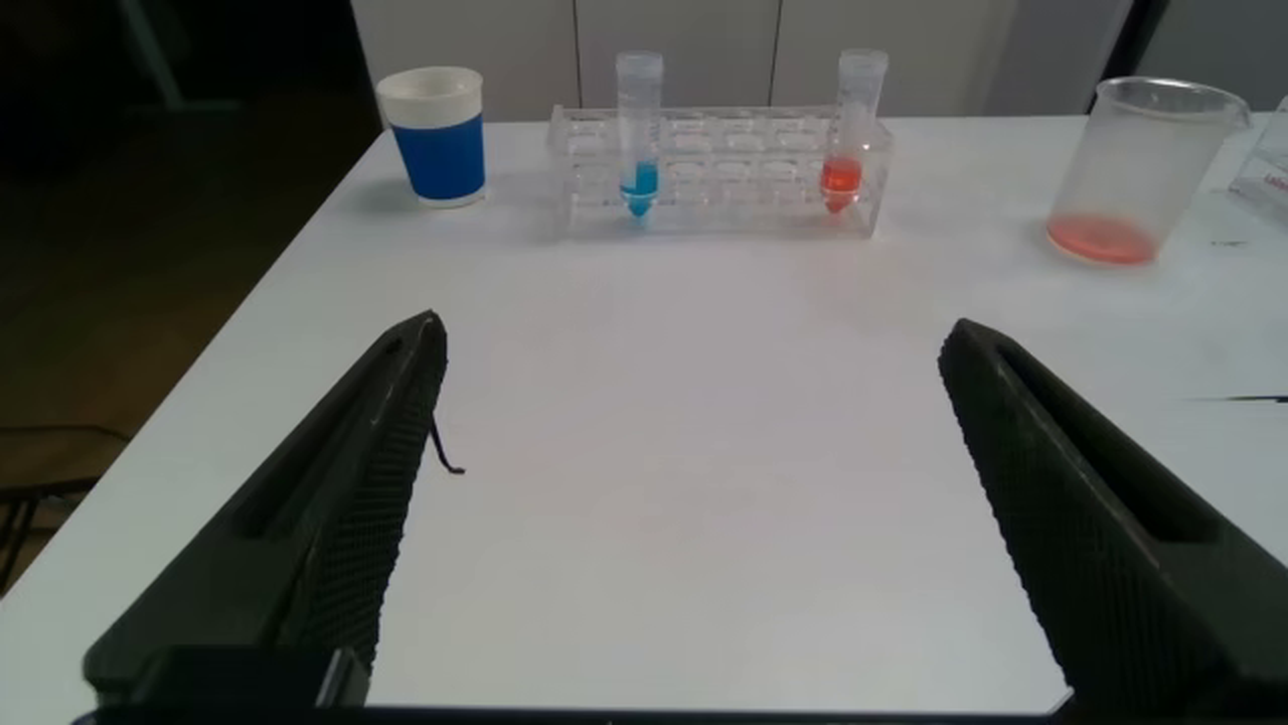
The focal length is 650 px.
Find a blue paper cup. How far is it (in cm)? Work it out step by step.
Location: (445, 164)
Endpoints: (429, 67), (432, 206)
Size in the image = sqrt((432 - 429)**2 + (206 - 67)**2) = 139 px
True size ~ 10.9 cm
Depth = focal length * true size / size in the image = 650 * 10.9 / 139 = 51.0 cm
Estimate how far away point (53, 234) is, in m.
2.112
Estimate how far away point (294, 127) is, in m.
2.766
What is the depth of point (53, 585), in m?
0.277
